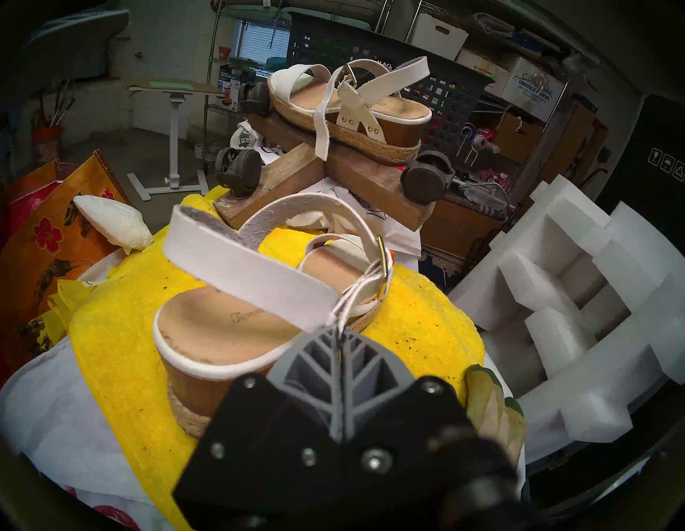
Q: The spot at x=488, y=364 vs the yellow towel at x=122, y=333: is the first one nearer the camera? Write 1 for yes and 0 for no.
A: 0
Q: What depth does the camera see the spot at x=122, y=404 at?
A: approximately 4.8 in
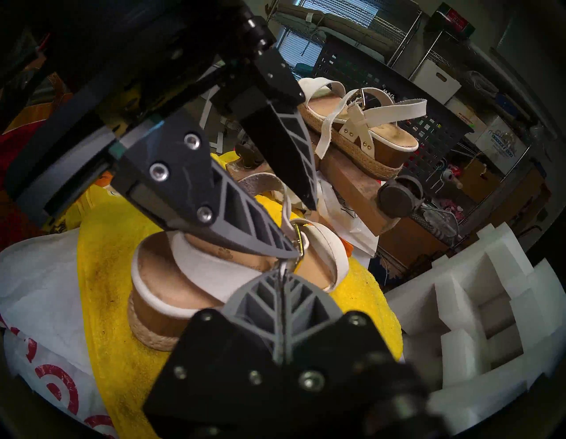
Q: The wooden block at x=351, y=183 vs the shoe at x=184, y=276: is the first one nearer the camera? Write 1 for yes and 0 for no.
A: 0
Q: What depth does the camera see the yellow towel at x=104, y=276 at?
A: approximately 5.4 in
